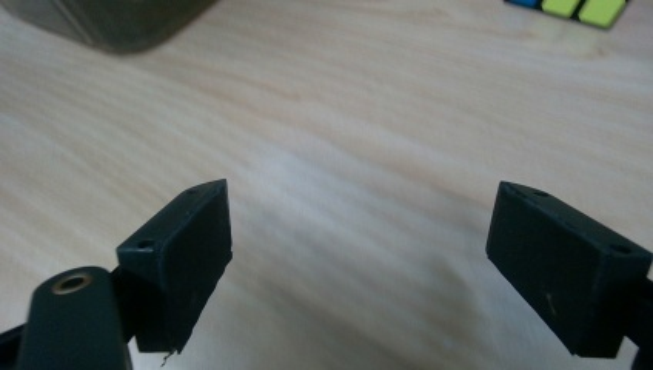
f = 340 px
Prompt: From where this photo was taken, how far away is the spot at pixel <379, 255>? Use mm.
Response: The range from the camera to the spot at pixel <379, 255> is 117 mm.

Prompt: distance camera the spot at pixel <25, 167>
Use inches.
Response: The spot at pixel <25, 167> sits 5.7 in from the camera.

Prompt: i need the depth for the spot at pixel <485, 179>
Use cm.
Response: Seen from the camera, the spot at pixel <485, 179> lies at a depth of 13.1 cm.

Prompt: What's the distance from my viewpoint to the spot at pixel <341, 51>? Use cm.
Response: From where the picture was taken, the spot at pixel <341, 51> is about 17.6 cm away.

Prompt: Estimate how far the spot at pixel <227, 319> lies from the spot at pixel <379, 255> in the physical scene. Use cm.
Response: The 3D distance between the spot at pixel <379, 255> and the spot at pixel <227, 319> comes to 5.5 cm.

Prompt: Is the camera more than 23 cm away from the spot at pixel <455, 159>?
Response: Nope

